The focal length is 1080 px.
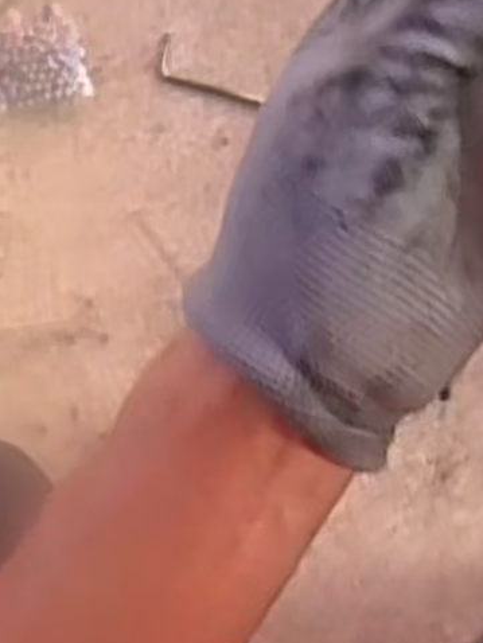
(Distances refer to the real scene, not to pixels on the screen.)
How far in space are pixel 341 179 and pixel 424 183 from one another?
19 millimetres

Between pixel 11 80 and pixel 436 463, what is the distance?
0.374m

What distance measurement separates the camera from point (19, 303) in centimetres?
68.5

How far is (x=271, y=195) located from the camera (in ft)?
0.810

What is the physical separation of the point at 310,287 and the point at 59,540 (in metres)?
0.097

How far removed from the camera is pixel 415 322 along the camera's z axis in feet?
0.846

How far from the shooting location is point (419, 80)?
0.233 metres

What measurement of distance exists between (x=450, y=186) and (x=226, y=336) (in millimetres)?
62

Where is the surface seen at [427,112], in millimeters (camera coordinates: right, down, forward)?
(40, -45, 234)

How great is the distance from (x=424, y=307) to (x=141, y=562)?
9.5 centimetres

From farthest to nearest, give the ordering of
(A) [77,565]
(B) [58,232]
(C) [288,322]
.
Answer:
1. (B) [58,232]
2. (A) [77,565]
3. (C) [288,322]

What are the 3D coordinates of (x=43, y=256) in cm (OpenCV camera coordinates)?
(-12.8, -4.2, 68.9)

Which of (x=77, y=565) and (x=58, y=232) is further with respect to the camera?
(x=58, y=232)

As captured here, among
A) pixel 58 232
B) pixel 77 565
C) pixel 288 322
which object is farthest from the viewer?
pixel 58 232

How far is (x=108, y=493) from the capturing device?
276 millimetres

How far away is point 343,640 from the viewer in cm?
71.3

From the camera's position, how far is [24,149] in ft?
2.239

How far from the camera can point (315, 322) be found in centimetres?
25.2

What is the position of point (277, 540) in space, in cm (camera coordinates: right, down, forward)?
(0.9, 5.6, 27.8)

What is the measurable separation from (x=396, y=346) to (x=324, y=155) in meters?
0.051

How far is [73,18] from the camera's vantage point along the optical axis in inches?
27.02

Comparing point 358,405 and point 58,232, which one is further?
point 58,232

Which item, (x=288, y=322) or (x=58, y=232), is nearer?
(x=288, y=322)
